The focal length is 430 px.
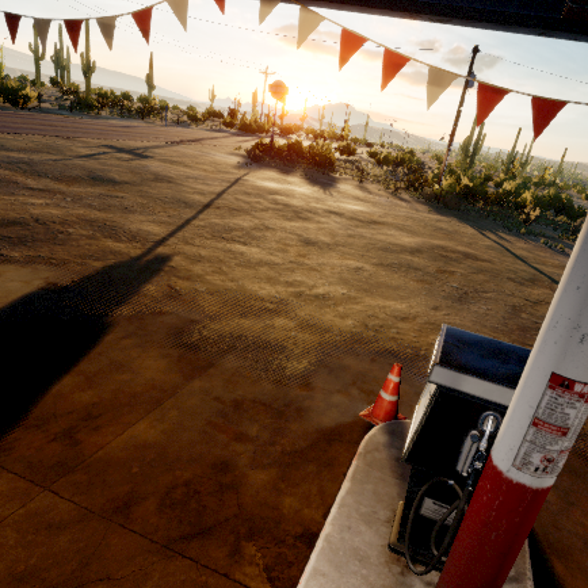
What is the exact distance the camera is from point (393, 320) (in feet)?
25.0

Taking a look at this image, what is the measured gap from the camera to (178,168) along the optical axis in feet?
60.5

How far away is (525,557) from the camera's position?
2.99m

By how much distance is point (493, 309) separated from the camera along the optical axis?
30.0 feet

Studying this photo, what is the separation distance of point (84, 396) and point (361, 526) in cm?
296

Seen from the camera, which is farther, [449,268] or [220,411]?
[449,268]

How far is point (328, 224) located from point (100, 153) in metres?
9.99

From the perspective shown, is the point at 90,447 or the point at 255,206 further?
the point at 255,206

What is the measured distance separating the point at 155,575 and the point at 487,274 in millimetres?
11354

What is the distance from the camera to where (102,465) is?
3.66m

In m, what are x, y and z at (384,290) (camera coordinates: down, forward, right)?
(-0.05, 9.19, 1.96)

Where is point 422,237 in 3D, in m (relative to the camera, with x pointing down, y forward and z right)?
(-1.94, 15.00, 4.53)

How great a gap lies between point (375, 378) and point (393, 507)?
2.38m

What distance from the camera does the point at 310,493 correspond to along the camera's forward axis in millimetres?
3580

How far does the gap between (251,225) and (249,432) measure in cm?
869

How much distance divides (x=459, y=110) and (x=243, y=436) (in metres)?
25.5

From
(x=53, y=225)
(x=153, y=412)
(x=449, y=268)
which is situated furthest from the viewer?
(x=449, y=268)

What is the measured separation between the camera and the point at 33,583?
266 centimetres

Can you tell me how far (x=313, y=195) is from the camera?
18464 millimetres

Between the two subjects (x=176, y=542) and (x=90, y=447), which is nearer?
(x=176, y=542)

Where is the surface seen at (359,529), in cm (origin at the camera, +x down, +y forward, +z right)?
(173, 306, 49)

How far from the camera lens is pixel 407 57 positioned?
4.28 m

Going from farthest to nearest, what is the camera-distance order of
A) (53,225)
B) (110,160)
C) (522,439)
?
(110,160) > (53,225) > (522,439)
